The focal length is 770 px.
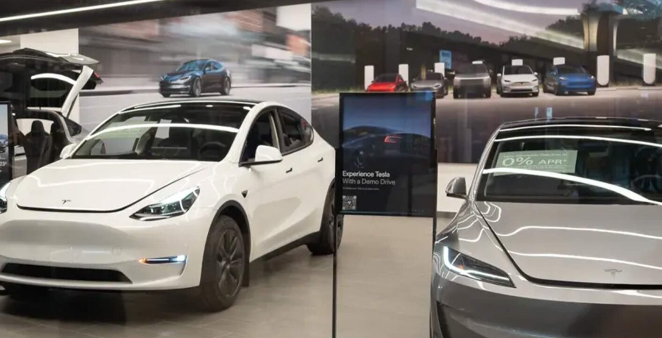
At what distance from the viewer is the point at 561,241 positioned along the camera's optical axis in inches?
136

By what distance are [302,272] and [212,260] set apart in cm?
184

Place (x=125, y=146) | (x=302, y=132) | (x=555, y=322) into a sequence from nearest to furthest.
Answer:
1. (x=555, y=322)
2. (x=125, y=146)
3. (x=302, y=132)

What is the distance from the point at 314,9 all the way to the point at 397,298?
24.7 ft

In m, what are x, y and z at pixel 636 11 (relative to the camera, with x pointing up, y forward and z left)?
(1.99, 9.89, -3.86)

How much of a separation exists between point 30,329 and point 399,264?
135 inches

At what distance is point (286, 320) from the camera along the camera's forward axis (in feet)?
16.1

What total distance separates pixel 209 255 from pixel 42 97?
168 inches

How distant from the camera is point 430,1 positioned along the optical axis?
1137 cm

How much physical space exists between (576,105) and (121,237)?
7.49 metres

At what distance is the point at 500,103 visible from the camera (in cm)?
1096

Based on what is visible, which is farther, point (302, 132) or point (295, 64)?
point (295, 64)

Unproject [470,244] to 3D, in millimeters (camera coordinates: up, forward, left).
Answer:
(-345, 3530, -635)

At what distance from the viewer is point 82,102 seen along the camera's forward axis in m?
14.5

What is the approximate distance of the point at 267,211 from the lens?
18.3ft

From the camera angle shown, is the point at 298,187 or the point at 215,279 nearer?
the point at 215,279

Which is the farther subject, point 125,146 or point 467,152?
point 467,152

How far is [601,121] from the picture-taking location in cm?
461

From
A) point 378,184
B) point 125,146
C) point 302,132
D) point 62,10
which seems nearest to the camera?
point 378,184

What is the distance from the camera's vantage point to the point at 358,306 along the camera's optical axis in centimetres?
535

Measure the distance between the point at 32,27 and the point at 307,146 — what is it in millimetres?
9865

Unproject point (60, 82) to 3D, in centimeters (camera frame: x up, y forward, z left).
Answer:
(89, 786, 280)

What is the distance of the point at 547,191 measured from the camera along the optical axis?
4.11 m
